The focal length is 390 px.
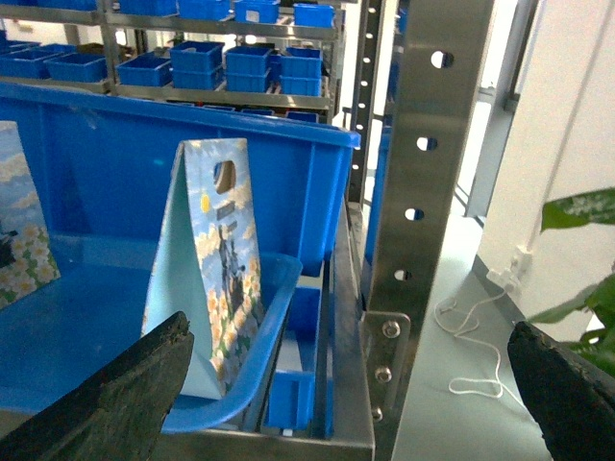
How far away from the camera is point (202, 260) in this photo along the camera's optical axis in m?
0.21

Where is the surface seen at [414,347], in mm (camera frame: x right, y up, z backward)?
(83, -88, -309)

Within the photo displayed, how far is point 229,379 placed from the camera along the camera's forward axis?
0.752 ft

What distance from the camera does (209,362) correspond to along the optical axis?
0.21m

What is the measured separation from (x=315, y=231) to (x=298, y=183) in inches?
2.25

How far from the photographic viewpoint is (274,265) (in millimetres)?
409

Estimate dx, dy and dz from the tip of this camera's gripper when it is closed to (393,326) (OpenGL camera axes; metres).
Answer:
(0.054, -0.046, -0.196)

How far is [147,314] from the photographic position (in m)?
0.20

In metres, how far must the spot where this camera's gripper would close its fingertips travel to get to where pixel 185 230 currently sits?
0.13

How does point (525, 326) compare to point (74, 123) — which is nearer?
point (525, 326)

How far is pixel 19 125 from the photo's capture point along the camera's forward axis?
1.328 feet

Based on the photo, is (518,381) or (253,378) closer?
(518,381)

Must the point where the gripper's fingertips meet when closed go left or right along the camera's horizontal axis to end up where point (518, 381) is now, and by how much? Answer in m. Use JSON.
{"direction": "right", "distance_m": 0.042}

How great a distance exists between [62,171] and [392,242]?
1.209 ft

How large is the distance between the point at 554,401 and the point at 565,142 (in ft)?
4.53

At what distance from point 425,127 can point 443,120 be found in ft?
0.04

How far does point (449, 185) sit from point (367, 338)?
13.5 cm

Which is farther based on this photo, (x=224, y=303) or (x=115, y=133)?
(x=115, y=133)

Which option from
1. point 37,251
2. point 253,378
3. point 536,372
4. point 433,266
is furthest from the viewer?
point 37,251

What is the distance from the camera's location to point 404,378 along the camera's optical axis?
323 millimetres

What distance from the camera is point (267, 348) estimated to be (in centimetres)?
24.3

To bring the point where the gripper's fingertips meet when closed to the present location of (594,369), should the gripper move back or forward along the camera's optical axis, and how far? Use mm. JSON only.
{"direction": "back", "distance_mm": 24}

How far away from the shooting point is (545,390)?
83 millimetres

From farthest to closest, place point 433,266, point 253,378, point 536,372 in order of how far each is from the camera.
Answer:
1. point 433,266
2. point 253,378
3. point 536,372

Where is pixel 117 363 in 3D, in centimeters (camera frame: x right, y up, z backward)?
(-3.9, -2.6, -7.8)

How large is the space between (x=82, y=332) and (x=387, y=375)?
0.833ft

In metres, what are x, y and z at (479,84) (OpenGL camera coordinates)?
(0.100, 0.091, -0.228)
